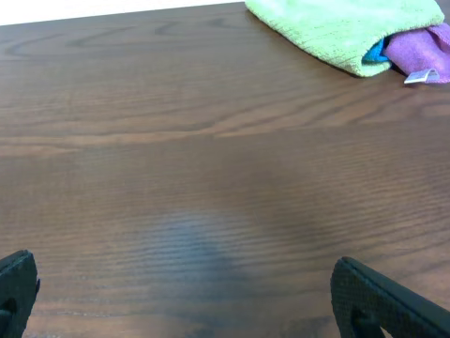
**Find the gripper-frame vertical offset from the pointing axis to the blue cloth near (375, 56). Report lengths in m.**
0.042 metres up

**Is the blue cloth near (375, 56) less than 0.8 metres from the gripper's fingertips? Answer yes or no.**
yes

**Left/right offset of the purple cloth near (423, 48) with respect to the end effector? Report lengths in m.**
0.271 metres to the right

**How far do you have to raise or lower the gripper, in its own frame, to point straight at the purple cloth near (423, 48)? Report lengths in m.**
0.052 metres up

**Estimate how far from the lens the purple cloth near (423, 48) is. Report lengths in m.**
0.341 metres

